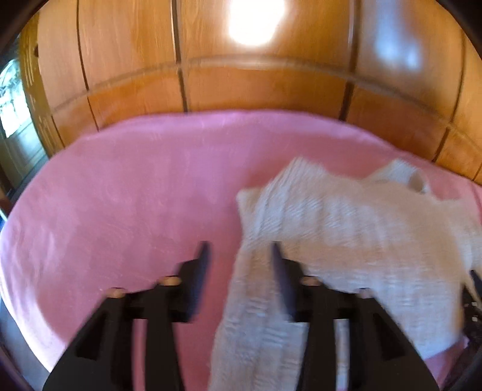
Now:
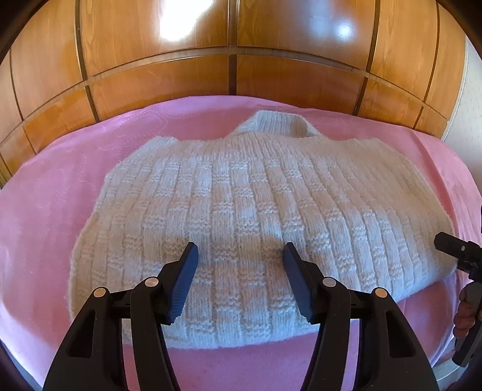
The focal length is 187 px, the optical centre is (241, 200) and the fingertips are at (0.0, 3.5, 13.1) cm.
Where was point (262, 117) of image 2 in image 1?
[396, 167]
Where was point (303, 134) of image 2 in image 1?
[418, 190]
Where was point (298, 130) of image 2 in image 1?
[416, 185]
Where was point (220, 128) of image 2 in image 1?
[341, 160]
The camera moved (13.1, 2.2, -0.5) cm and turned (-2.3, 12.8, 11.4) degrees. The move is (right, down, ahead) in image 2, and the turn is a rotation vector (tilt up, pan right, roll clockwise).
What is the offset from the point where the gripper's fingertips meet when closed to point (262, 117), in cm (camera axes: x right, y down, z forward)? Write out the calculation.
Same point in image 1: (396, 167)
Lens distortion: too large to triangulate
Estimated depth ≈ 24.2 cm
Right of the camera ≈ 2.9 cm
Down from the camera ≈ -11.6 cm
Offset = (right, down, depth) − fingertips = (2.9, -11.6, 24.2) − (0.0, 3.5, 13.1) = (2.9, -15.1, 11.1) cm
Between the fingers? no
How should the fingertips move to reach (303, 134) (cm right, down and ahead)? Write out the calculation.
Same point in image 1: (418, 190)
Lens distortion: too large to triangulate
Estimated depth ≈ 24.7 cm
Right of the camera ≈ 8.9 cm
Down from the camera ≈ -9.4 cm
Offset = (right, down, depth) − fingertips = (8.9, -9.4, 24.7) − (0.0, 3.5, 13.1) = (8.9, -12.9, 11.6) cm
Between the fingers? no
